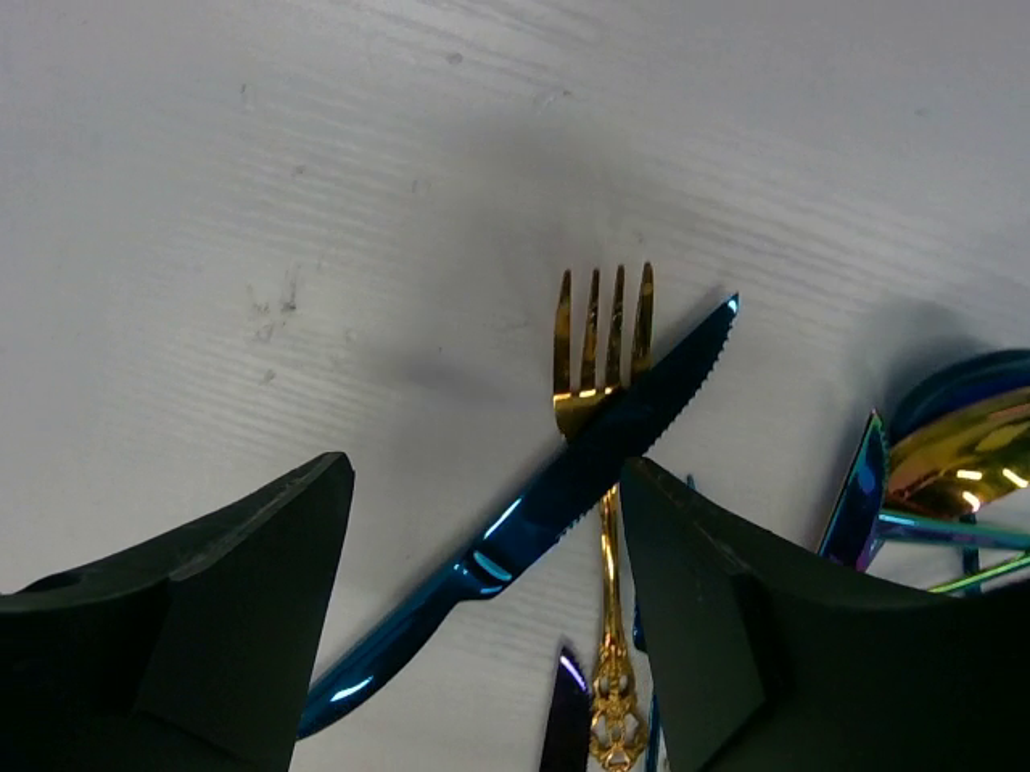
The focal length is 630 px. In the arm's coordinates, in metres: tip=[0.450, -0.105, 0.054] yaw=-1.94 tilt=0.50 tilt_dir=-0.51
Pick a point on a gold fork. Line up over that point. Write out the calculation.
Gold fork: at (583, 409)
Spot straight below the gripper: (481, 413)
Error right in the picture ≈ 0.029 m
Error up in the picture ≈ 0.003 m
Picture right, in the arm's axes = (cos(yaw), sin(yaw)) = (cos(-1.94), sin(-1.94)) = (-0.361, -0.933)
Picture up, in the arm's axes = (-sin(yaw), cos(yaw)) = (0.933, -0.361)
Move = error right × picture right + error up × picture up = 0.029 × (-0.361, -0.933) + 0.003 × (0.933, -0.361) = (-0.008, -0.028) m
Goal = tip + move = (0.450, -0.105) + (-0.008, -0.028) = (0.442, -0.133) m
Length of the move = √((-0.008)² + (-0.028)²) = 0.029 m
Lined up already (within 0.02 m)? 0.029 ≥ 0.02, so no
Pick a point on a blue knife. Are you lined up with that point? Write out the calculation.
Blue knife: at (547, 499)
Spot straight below the gripper: (481, 413)
Error right in the picture ≈ 0.020 m
Error up in the picture ≈ -0.026 m
Picture right, in the arm's axes = (cos(yaw), sin(yaw)) = (cos(-1.94), sin(-1.94)) = (-0.361, -0.933)
Picture up, in the arm's axes = (-sin(yaw), cos(yaw)) = (0.933, -0.361)
Move = error right × picture right + error up × picture up = 0.020 × (-0.361, -0.933) + (-0.026) × (0.933, -0.361) = (-0.031, -0.009) m
Goal = tip + move = (0.450, -0.105) + (-0.031, -0.009) = (0.419, -0.114) m
Length of the move = √((-0.031)² + (-0.009)²) = 0.032 m
Lined up (within 0.02 m)? 0.032 ≥ 0.02, so no
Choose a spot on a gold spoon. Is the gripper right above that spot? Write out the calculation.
Gold spoon: at (966, 443)
Spot straight below the gripper: (481, 413)
Error right in the picture ≈ 0.125 m
Error up in the picture ≈ 0.001 m
Picture right, in the arm's axes = (cos(yaw), sin(yaw)) = (cos(-1.94), sin(-1.94)) = (-0.361, -0.933)
Picture up, in the arm's axes = (-sin(yaw), cos(yaw)) = (0.933, -0.361)
Move = error right × picture right + error up × picture up = 0.125 × (-0.361, -0.933) + 0.001 × (0.933, -0.361) = (-0.044, -0.117) m
Goal = tip + move = (0.450, -0.105) + (-0.044, -0.117) = (0.406, -0.222) m
Length of the move = √((-0.044)² + (-0.117)²) = 0.125 m
Lined up (within 0.02 m)? 0.125 ≥ 0.02, so no
